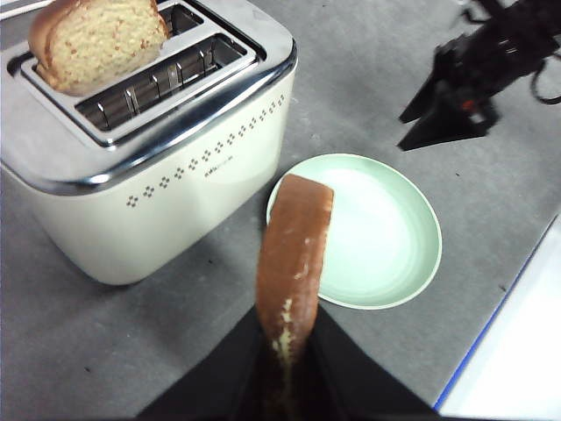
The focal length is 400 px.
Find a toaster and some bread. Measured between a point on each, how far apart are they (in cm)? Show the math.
Toaster: pixel (127, 170), depth ≈ 26.2 cm
Bread: pixel (86, 43), depth ≈ 29.6 cm
Difference across the image ≈ 10.7 cm
Depth difference = 29.6 - 26.2 = 3.4 cm
Total distance = √(difference across the image² + depth difference²) = √(10.7² + 3.4²) = 11.2 cm
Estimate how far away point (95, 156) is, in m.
0.261
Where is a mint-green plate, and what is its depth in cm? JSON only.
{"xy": [384, 239], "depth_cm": 47.4}
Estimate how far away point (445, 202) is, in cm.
52.2
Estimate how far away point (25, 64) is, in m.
0.293
